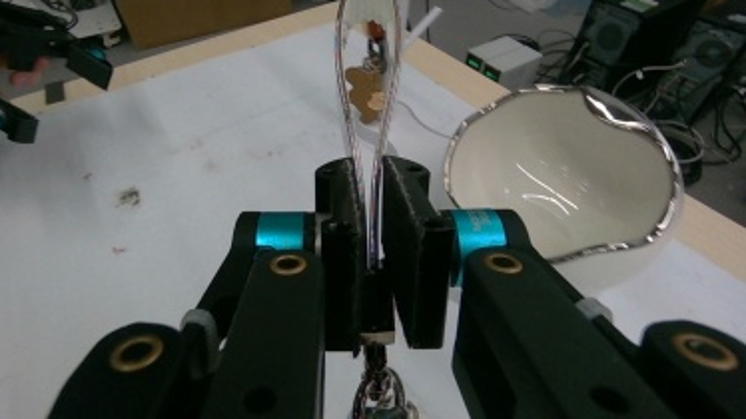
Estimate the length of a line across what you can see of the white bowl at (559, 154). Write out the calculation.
Physical size: about 12.7 cm
Opposite edges: (482, 112), (665, 240)
Size in the image = sqrt((665 - 482)^2 + (240 - 112)^2) = 223 px
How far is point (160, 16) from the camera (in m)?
1.747
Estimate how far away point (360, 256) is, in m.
0.081
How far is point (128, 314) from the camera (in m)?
0.292
